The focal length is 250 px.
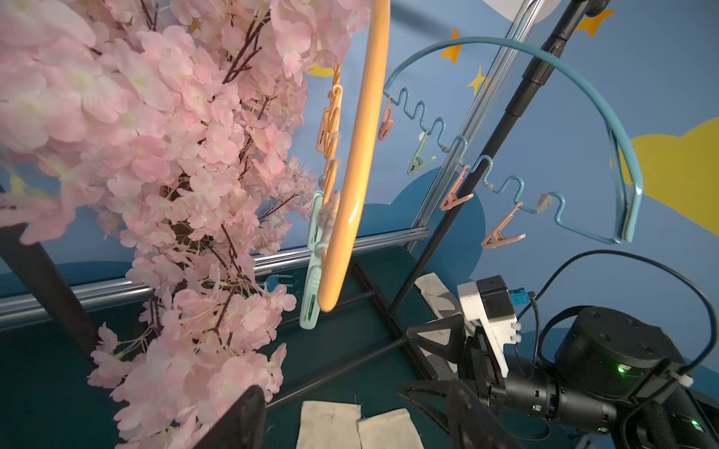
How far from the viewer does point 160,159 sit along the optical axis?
0.659ft

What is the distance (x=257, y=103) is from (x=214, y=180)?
0.137 metres

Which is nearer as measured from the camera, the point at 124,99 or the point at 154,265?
the point at 124,99

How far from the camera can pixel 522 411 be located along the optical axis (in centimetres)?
25.1

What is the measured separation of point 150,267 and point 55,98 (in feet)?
0.799

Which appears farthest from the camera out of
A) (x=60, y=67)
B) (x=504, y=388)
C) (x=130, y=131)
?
(x=504, y=388)

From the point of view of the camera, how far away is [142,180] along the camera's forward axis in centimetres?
20.6

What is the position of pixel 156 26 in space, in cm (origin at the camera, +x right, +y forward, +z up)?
(-22.3, 28.5, 23.1)

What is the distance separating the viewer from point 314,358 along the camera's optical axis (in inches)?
23.03

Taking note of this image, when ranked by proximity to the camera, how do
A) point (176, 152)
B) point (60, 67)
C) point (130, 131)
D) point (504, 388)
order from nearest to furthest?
point (60, 67) → point (130, 131) → point (176, 152) → point (504, 388)

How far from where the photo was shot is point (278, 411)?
1.621ft

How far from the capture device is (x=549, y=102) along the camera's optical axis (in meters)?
0.598

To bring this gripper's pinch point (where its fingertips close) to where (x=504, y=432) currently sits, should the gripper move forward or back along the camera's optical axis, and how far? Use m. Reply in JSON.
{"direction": "back", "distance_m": 0.028}

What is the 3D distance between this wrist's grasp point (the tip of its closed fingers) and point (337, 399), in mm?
520

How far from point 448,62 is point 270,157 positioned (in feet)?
1.658

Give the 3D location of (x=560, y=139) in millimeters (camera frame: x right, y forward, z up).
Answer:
(481, 589, 228)

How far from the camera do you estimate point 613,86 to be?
506 mm

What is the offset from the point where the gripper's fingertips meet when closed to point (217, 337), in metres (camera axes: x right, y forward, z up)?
(-0.125, 0.134, -0.029)

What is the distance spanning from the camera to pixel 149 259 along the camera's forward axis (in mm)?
324

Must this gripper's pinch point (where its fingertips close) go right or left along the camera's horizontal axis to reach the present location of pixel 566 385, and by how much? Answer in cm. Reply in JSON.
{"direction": "right", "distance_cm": 21.0}

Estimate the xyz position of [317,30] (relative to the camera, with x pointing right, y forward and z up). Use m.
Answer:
(-0.032, 0.220, 0.174)

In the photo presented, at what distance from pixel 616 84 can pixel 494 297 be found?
1.902 feet

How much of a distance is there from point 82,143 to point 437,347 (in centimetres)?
38.4

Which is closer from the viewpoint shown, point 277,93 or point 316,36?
point 316,36

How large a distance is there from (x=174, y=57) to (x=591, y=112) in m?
0.746

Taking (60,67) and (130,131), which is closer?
(60,67)

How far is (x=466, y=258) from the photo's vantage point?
2.759ft
